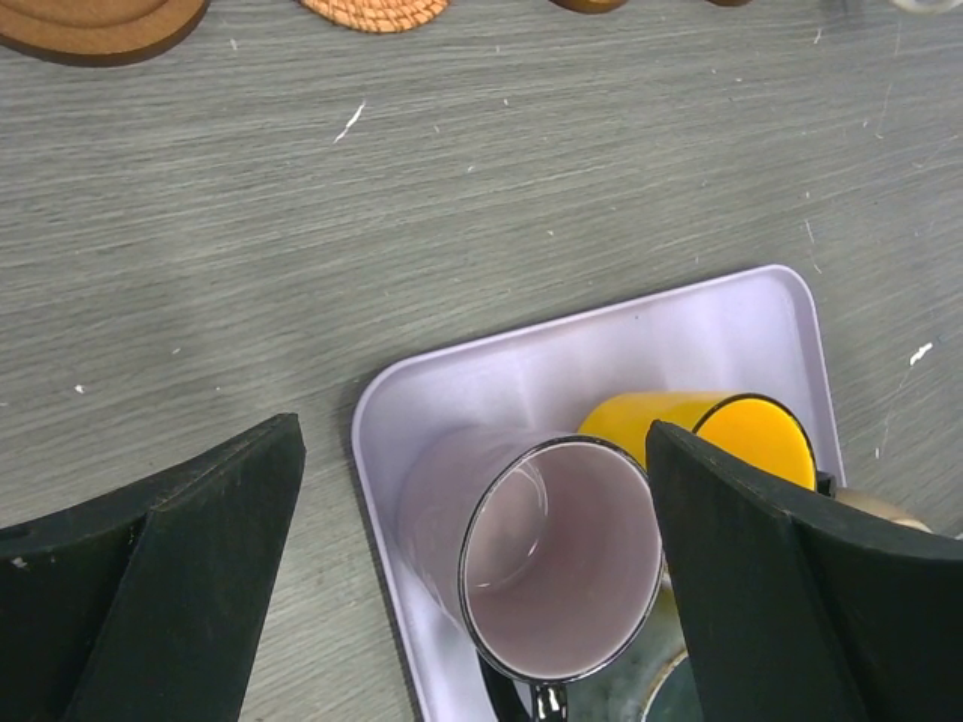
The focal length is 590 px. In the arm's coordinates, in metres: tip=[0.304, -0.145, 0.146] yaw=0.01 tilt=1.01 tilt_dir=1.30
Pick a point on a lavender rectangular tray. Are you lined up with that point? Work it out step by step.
Lavender rectangular tray: at (741, 331)
Spot straight below the gripper: (362, 418)
Gap right in the image ≈ 0.238 m
Gap up in the image ≈ 0.054 m
Image right, in the arm's axes = (cos(yaw), sin(yaw)) = (cos(0.01), sin(0.01)) = (1.000, 0.010)
Image up, in the arm's axes = (-sin(yaw), cos(yaw)) = (-0.010, 1.000)
Move = gap right × image right + gap up × image up = 0.238 × (1.000, 0.010) + 0.054 × (-0.010, 1.000) = (0.237, 0.056) m
Target = tip + move = (0.304, -0.145) + (0.237, 0.056) = (0.541, -0.089) m
Length of the move = √(0.237² + 0.056²) = 0.244 m
Lined up (within 0.02 m)? 0.244 ≥ 0.02, so no
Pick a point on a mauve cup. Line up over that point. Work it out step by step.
Mauve cup: at (530, 530)
Spot straight below the gripper: (362, 418)
Gap right in the image ≈ 0.085 m
Gap up in the image ≈ -0.055 m
Image right, in the arm's axes = (cos(yaw), sin(yaw)) = (cos(0.01), sin(0.01)) = (1.000, 0.010)
Image up, in the arm's axes = (-sin(yaw), cos(yaw)) = (-0.010, 1.000)
Move = gap right × image right + gap up × image up = 0.085 × (1.000, 0.010) + (-0.055) × (-0.010, 1.000) = (0.086, -0.054) m
Target = tip + move = (0.304, -0.145) + (0.086, -0.054) = (0.390, -0.199) m
Length of the move = √(0.086² + (-0.054)²) = 0.102 m
Lined up before the move (within 0.02 m)? 0.102 ≥ 0.02, so no
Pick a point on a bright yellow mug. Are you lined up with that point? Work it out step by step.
Bright yellow mug: at (747, 424)
Spot straight below the gripper: (362, 418)
Gap right in the image ≈ 0.160 m
Gap up in the image ≈ -0.002 m
Image right, in the arm's axes = (cos(yaw), sin(yaw)) = (cos(0.01), sin(0.01)) = (1.000, 0.010)
Image up, in the arm's axes = (-sin(yaw), cos(yaw)) = (-0.010, 1.000)
Move = gap right × image right + gap up × image up = 0.160 × (1.000, 0.010) + (-0.002) × (-0.010, 1.000) = (0.160, 0.000) m
Target = tip + move = (0.304, -0.145) + (0.160, 0.000) = (0.464, -0.145) m
Length of the move = √(0.160² + 0.000²) = 0.160 m
Lined up (within 0.02 m)? 0.160 ≥ 0.02, so no
